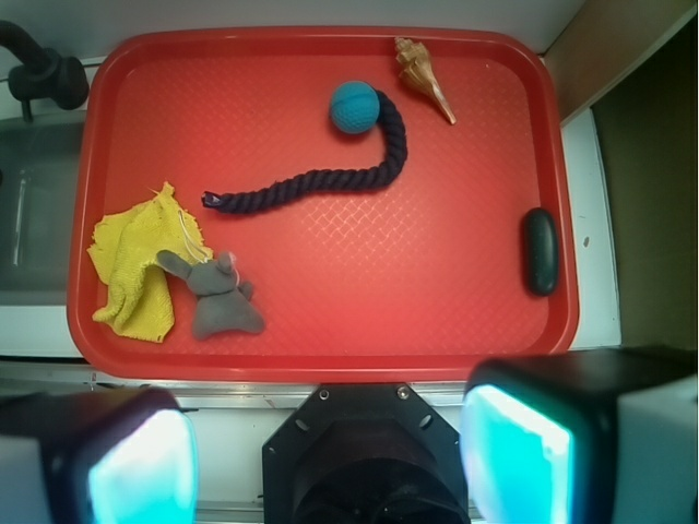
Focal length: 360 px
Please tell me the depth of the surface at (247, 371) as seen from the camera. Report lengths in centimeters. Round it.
27 centimeters
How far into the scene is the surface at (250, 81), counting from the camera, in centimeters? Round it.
31 centimeters
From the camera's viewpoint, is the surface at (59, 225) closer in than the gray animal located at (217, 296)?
Nope
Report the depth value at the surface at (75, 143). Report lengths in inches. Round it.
12 inches
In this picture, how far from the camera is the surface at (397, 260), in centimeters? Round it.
30 centimeters
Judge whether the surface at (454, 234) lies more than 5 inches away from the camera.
Yep
